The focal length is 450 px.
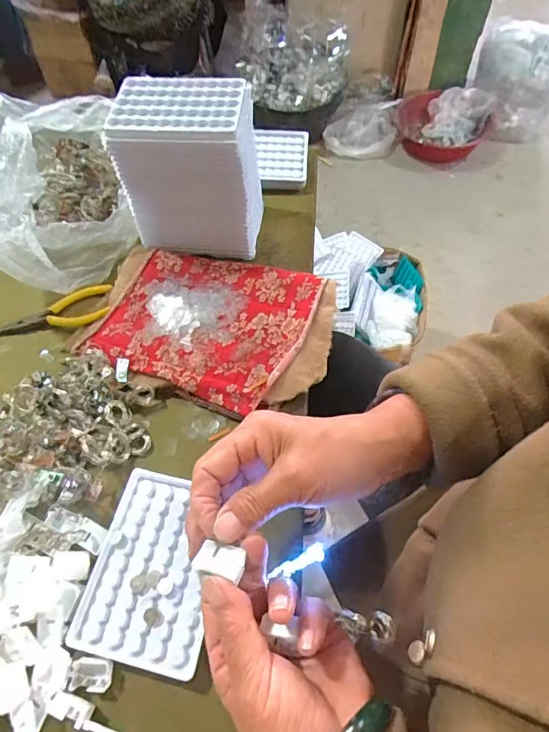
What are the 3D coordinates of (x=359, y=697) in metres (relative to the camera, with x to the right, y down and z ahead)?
(0.044, 0.172, 0.232)

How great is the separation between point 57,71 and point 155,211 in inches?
69.82

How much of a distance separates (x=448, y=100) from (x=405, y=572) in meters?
1.782

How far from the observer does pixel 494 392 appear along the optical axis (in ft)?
0.921

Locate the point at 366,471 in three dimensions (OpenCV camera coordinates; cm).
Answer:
(5.4, 6.2, 26.3)

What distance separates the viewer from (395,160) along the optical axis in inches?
66.46

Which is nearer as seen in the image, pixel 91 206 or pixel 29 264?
pixel 29 264

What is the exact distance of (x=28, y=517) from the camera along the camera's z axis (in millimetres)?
366

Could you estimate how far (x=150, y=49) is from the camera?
1.436m

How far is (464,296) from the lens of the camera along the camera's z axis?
132.6cm

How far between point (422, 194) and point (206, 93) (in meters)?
1.389

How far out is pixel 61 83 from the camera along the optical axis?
1.782m

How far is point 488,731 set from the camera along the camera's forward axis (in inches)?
7.78

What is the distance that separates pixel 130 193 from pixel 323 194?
1257 millimetres

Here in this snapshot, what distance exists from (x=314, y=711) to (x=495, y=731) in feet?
0.265

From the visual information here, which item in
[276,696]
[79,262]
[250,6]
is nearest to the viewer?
[276,696]

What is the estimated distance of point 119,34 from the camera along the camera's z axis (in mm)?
1374

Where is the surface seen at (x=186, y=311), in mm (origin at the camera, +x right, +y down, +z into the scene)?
(-90, -56, 456)

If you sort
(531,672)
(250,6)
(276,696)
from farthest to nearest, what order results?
(250,6)
(276,696)
(531,672)

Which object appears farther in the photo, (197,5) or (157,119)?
(197,5)

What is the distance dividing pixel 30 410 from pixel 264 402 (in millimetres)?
200

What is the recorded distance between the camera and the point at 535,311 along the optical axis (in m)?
0.316
